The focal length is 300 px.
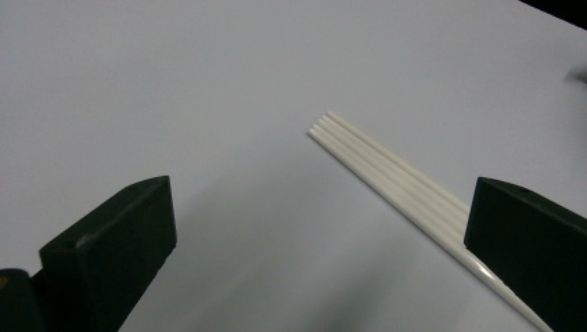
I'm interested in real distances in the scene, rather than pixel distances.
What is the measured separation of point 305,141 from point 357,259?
0.071 m

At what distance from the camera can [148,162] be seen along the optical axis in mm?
156

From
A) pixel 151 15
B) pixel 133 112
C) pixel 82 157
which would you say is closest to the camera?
pixel 82 157

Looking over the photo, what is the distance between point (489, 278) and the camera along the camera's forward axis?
0.139 meters

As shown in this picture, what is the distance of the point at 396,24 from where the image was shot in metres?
0.260

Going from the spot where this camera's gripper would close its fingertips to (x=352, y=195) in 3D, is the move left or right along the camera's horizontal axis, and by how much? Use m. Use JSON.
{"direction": "right", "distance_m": 0.021}

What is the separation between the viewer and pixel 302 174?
6.36 inches

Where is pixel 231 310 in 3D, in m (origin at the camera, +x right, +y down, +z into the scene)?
(-0.025, 0.059, 0.121)

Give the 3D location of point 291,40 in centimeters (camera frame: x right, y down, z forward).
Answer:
(-0.2, -9.6, 22.9)

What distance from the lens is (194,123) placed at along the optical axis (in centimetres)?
17.3

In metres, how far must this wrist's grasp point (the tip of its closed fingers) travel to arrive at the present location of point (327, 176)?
0.050

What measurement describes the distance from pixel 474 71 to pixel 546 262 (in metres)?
0.212

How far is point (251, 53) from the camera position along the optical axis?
0.215 meters

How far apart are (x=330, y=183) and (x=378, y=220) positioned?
31 mm

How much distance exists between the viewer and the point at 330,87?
0.203 m

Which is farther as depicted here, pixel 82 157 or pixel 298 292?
pixel 82 157

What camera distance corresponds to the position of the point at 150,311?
118 millimetres

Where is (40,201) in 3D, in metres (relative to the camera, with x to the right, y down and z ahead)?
(-0.117, 0.016, 0.138)

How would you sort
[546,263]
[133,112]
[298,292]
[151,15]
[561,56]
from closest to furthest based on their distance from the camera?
1. [546,263]
2. [298,292]
3. [133,112]
4. [151,15]
5. [561,56]

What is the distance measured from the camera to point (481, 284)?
0.138m

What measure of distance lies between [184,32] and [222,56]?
0.039 metres

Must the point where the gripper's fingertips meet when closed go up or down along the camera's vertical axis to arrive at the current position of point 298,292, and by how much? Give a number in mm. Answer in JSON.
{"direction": "down", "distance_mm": 46}

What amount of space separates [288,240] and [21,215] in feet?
0.395

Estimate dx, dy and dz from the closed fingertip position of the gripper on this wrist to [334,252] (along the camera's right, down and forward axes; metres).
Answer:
(0.009, 0.033, 0.026)

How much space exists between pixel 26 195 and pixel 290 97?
14.6cm

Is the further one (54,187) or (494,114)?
(494,114)
